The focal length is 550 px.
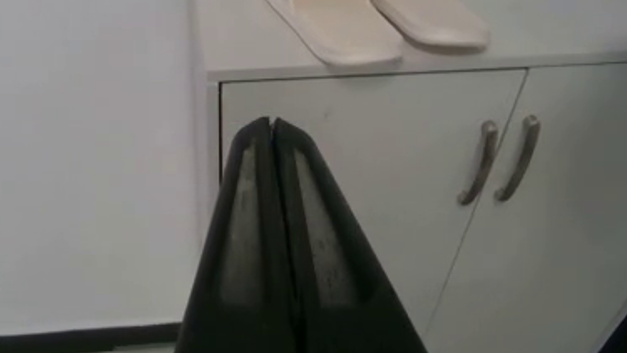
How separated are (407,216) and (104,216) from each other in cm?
39.5

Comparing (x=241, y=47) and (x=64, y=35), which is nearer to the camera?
(x=241, y=47)

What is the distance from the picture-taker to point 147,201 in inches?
25.93

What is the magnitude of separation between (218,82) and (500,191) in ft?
0.806

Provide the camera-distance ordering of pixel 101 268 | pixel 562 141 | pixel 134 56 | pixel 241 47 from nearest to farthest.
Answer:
1. pixel 241 47
2. pixel 562 141
3. pixel 134 56
4. pixel 101 268

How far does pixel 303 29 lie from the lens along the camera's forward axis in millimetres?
351

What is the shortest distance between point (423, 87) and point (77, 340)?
659 mm

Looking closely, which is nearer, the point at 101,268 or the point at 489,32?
the point at 489,32

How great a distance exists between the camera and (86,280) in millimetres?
718

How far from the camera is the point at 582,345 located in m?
0.637

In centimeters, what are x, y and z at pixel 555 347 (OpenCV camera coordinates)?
(25.5, 18.2, 63.3)

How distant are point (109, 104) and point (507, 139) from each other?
1.287ft

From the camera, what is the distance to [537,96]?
0.400 meters

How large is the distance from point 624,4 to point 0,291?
2.517 ft

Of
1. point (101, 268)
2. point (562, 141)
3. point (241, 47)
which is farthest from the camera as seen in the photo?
point (101, 268)

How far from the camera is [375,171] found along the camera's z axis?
0.404m

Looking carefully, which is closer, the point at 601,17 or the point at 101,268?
the point at 601,17

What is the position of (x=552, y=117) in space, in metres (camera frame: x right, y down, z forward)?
(0.167, -0.042, 0.416)

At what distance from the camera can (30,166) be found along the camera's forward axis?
0.589 m

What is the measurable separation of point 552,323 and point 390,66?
38.1cm

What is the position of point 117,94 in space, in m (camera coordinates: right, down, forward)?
(-0.211, -0.089, 0.564)

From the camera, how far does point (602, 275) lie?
556 millimetres

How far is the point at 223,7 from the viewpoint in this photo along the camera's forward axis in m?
0.389
